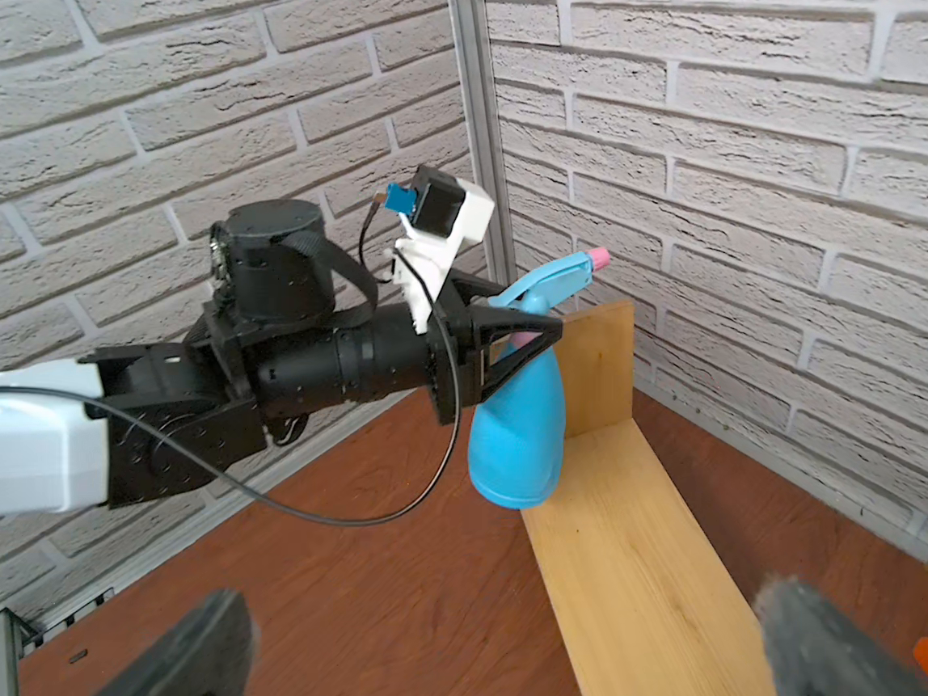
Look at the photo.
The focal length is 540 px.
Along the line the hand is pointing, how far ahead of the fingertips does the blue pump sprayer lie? 11.0 in
